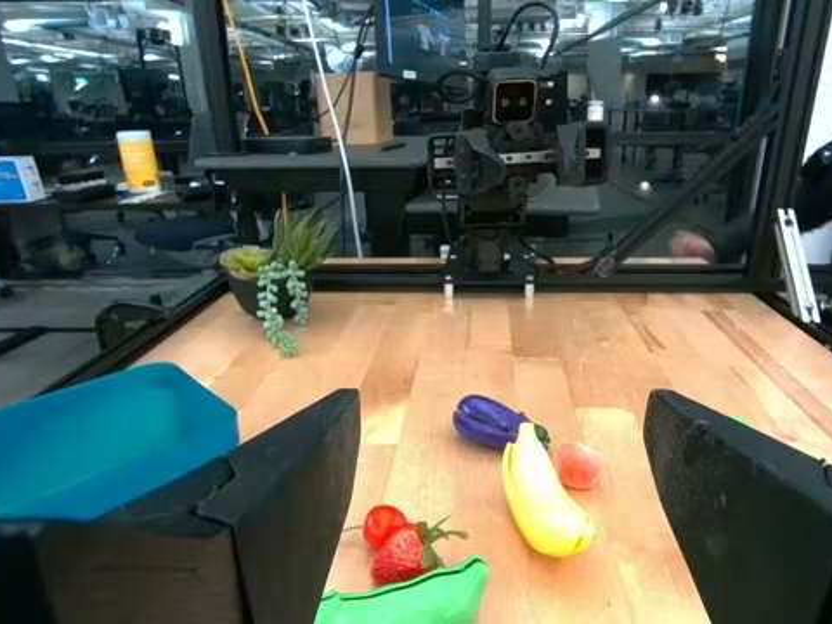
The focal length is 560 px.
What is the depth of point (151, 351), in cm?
58.4
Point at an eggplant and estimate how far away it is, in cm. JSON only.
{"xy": [487, 423], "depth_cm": 40.4}
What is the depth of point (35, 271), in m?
3.47
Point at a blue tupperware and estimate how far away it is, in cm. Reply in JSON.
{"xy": [71, 451], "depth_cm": 37.7}
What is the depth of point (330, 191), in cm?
104.5
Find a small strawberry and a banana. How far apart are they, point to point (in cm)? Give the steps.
Small strawberry: at (406, 557), depth ≈ 28.4 cm
Banana: at (552, 520), depth ≈ 29.5 cm
Offset in the image plane ≈ 7.7 cm
Depth offset = 29.5 - 28.4 = 1.1 cm
Total distance = √(offset in the image plane² + depth offset²) = √(7.7² + 1.1²) = 7.8 cm
